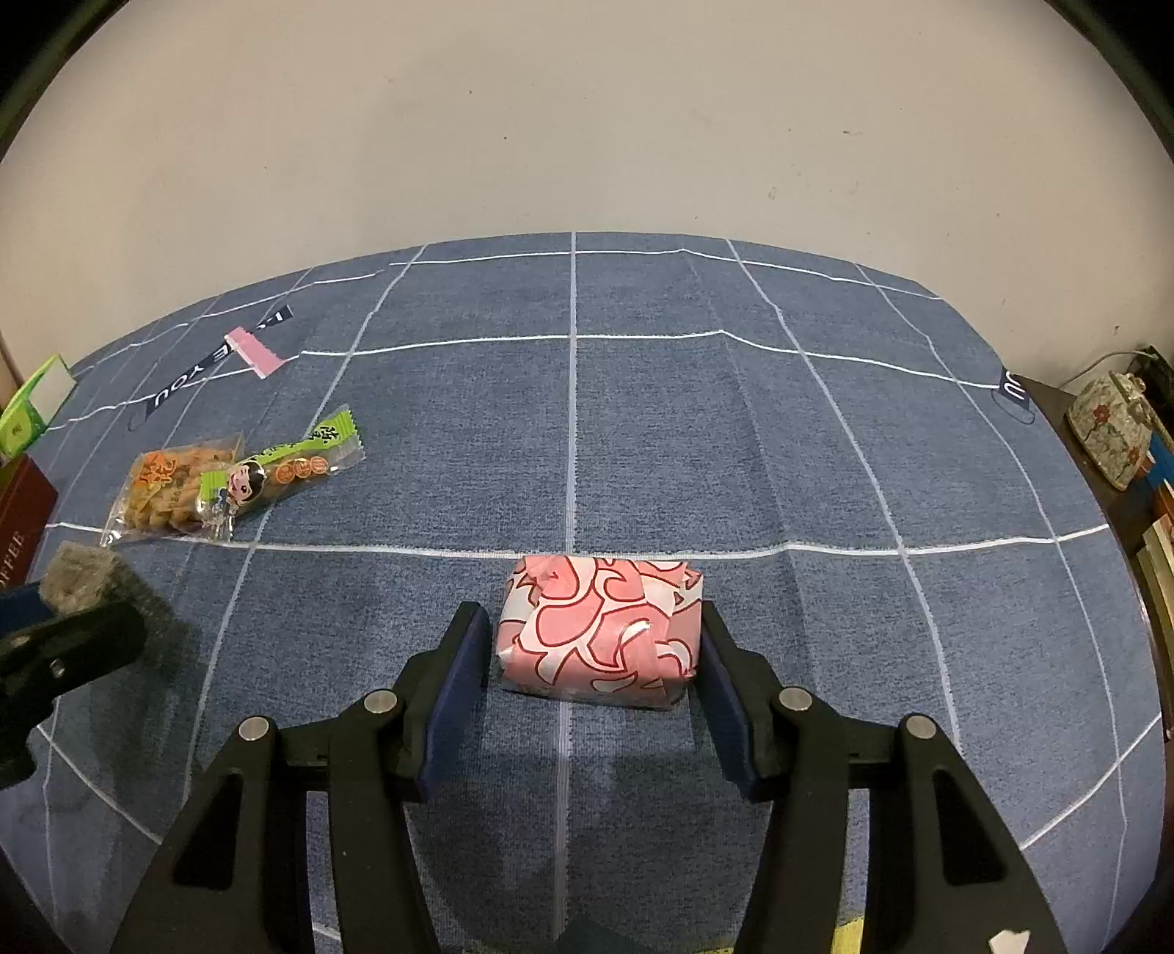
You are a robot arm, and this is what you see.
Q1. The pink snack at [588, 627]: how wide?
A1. 4.8 centimetres

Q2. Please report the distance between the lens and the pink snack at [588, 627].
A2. 10.3 centimetres

